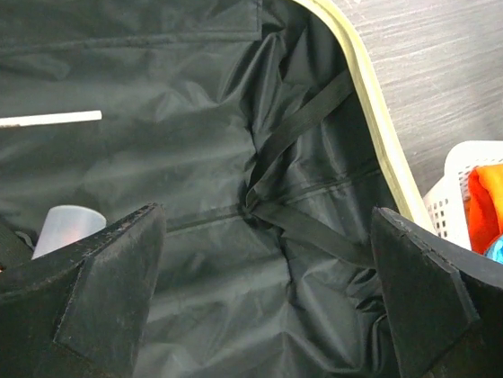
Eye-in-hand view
**does the gripper need to shift left to line up with the luggage seen at column 219, row 288
Reply YES or NO.**
YES

**how much further does the gripper need to advance to be level with the luggage seen at column 219, row 288
Give it in cm.**
6.2

**how far is the white perforated basket seen at column 476, row 153 off the gripper centerline, left or right? Give it in cm. Positive means right.**
20.4

**fingertips to the white perforated basket seen at column 476, row 153, forward component along the gripper's pointing direction only? Give it in cm.**
17.5

